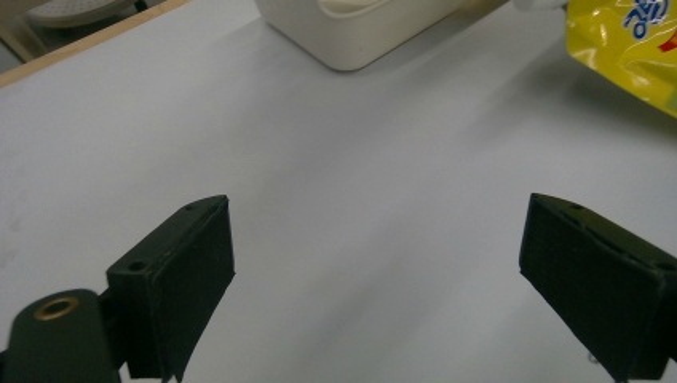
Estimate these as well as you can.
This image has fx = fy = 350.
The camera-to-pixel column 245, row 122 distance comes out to 9.4 inches.
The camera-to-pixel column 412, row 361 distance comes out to 5.8 inches.
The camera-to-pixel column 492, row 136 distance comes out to 8.3 inches.
